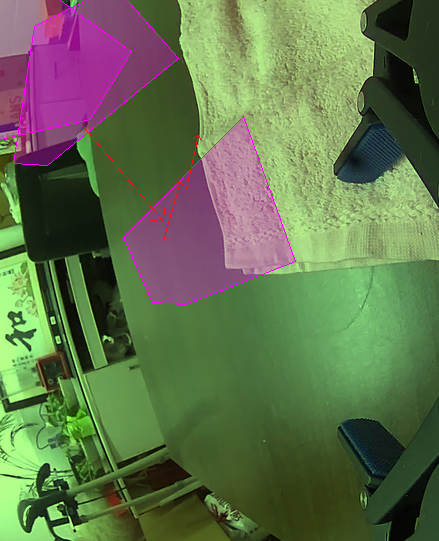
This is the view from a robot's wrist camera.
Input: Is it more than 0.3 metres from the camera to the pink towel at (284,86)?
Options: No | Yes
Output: No
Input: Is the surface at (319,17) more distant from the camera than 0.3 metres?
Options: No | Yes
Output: No
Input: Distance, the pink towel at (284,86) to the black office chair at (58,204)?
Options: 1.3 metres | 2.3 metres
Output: 1.3 metres
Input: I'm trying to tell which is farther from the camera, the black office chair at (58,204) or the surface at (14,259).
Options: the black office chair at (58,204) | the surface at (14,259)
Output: the surface at (14,259)
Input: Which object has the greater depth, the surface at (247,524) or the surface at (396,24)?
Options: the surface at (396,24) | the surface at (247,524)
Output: the surface at (247,524)
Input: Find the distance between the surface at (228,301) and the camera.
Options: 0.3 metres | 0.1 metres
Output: 0.3 metres
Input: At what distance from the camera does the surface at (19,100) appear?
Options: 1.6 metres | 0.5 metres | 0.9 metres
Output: 1.6 metres
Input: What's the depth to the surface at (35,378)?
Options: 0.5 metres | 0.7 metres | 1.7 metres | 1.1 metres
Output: 1.7 metres
